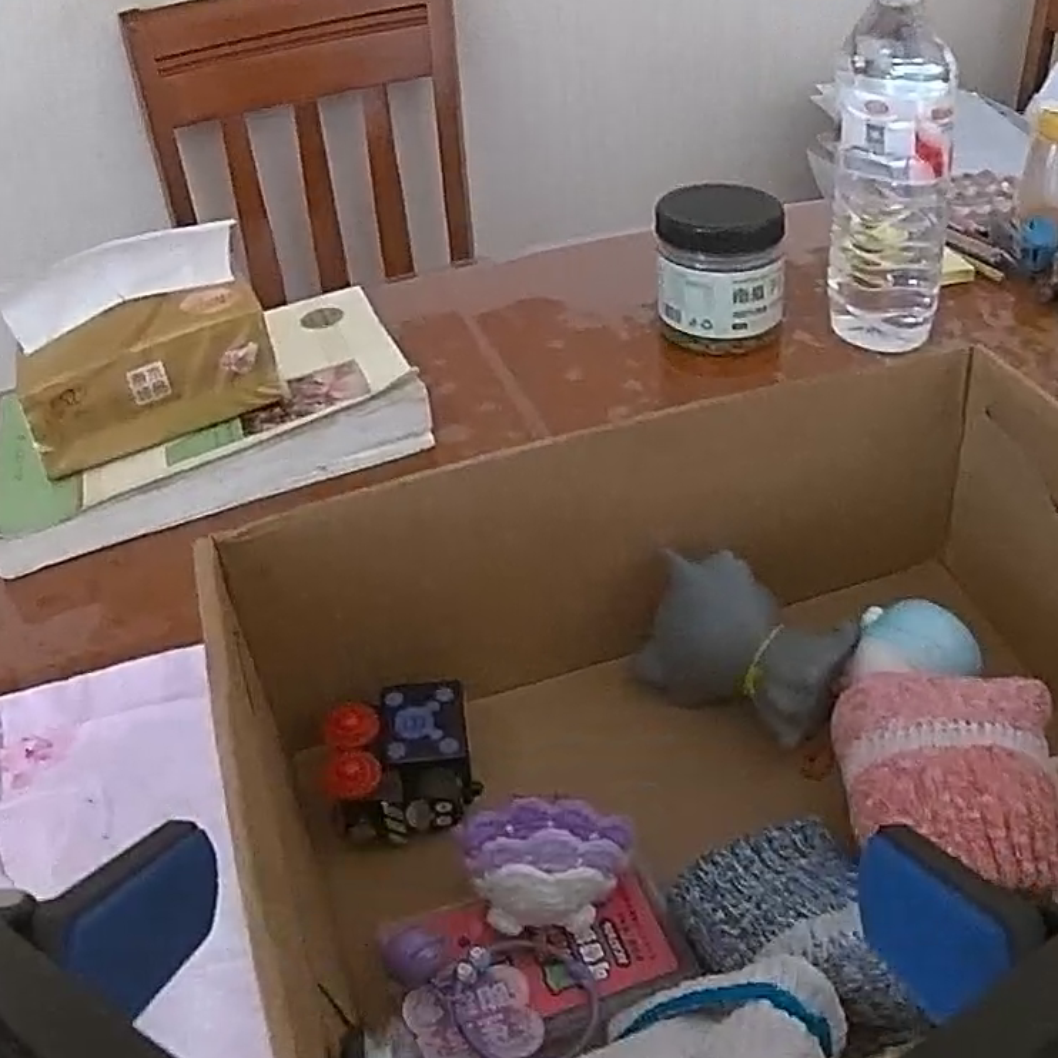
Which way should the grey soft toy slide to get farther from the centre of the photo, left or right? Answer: Right
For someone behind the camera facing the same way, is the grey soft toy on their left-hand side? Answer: No
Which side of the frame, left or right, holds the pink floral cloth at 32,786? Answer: Left
